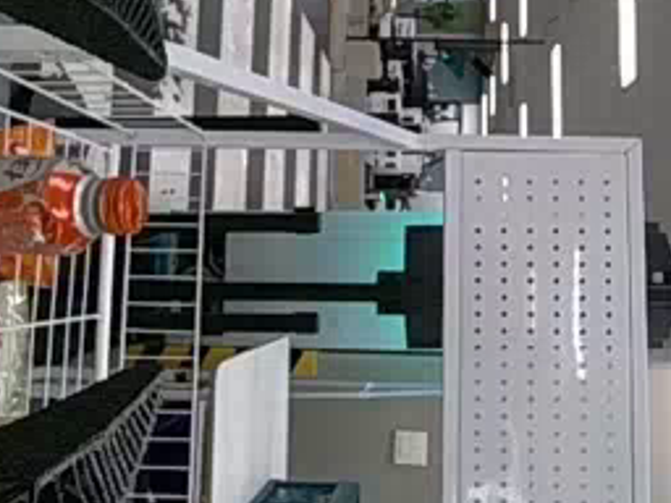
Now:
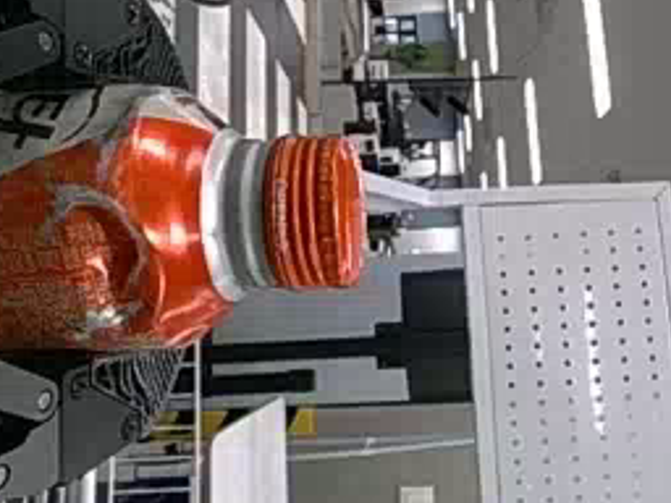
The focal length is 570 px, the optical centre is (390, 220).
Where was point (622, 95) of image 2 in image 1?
[647, 68]
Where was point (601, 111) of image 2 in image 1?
[626, 81]
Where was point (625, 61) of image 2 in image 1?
[654, 31]
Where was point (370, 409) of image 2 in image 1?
[371, 356]
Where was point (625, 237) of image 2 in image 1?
[593, 186]
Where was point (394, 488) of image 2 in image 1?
[390, 431]
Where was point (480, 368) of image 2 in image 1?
[451, 296]
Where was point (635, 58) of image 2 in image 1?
[665, 29]
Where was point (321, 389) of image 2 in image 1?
[323, 332]
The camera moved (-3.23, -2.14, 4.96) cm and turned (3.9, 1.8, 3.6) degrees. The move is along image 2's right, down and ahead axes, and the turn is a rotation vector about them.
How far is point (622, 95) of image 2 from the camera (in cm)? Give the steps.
Same point in image 1: (647, 68)
Lens distortion: small
Without the rotation = (647, 68) rotated by (-3.9, -1.8, -3.6) degrees = (613, 96)
Shift in x = 613 - 622 = -9 px, too small to triangulate
Estimated depth: about 377.4 cm
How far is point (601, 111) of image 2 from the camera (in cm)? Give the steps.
Same point in image 1: (626, 81)
Lens distortion: small
Without the rotation = (626, 81) rotated by (-3.9, -1.8, -3.6) degrees = (594, 109)
Shift in x = 594 - 601 = -7 px, too small to triangulate
Estimated depth: about 410.2 cm
